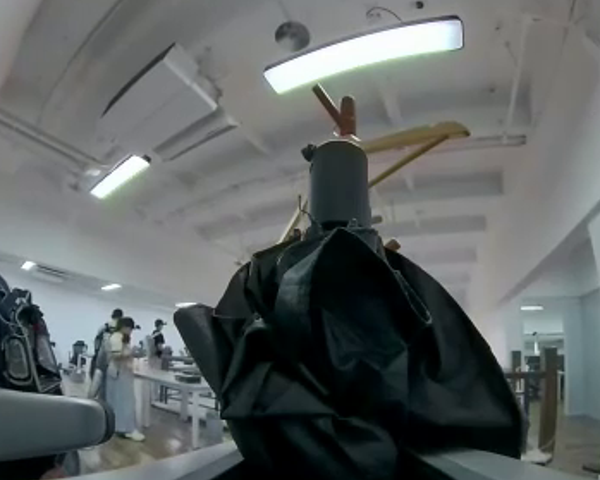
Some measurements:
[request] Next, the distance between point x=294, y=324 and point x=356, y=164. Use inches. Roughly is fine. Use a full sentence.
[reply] From point x=294, y=324 to point x=356, y=164 it is 3 in.
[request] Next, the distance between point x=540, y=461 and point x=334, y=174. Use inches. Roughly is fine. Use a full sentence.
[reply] From point x=540, y=461 to point x=334, y=174 it is 122 in.
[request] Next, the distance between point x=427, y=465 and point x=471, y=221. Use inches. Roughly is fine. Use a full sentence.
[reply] From point x=427, y=465 to point x=471, y=221 it is 178 in.
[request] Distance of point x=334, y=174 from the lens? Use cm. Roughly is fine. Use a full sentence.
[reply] The camera is separated from point x=334, y=174 by 12 cm.
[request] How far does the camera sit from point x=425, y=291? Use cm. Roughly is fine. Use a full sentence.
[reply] The distance from the camera to point x=425, y=291 is 9 cm.
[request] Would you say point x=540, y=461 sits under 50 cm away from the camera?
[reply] no
